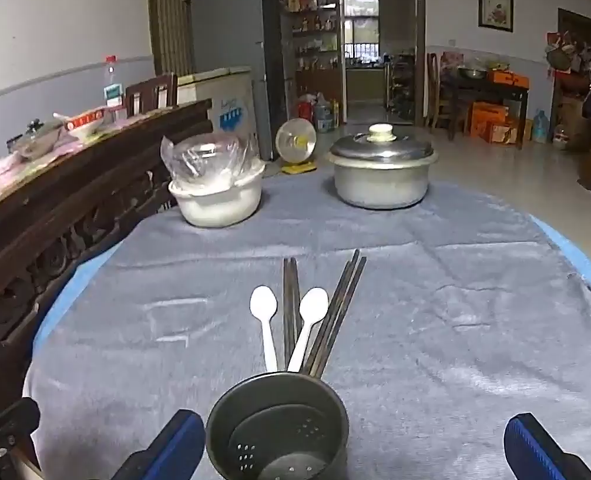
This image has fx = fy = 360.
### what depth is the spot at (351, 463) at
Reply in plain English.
The camera is 9.3 inches from the spot at (351, 463).

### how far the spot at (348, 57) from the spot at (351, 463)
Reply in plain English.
It comes to 200.2 inches.

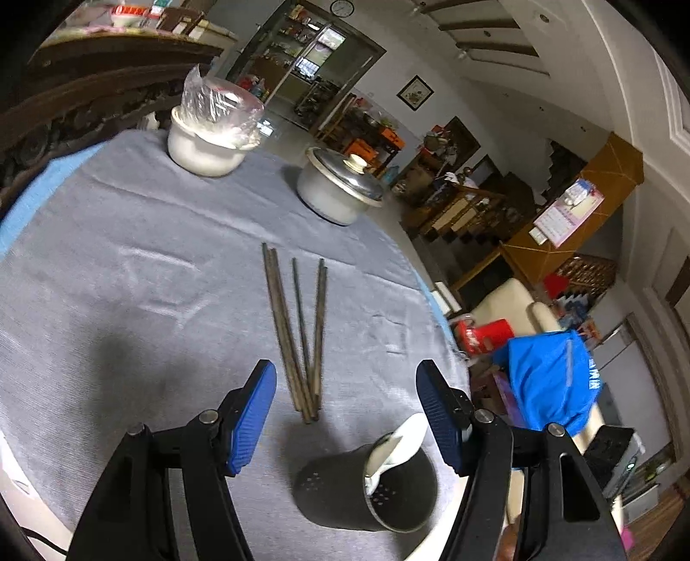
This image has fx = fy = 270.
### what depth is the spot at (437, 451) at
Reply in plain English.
The camera is 12.9 inches from the spot at (437, 451).

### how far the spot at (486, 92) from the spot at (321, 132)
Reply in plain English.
It comes to 128.5 inches.

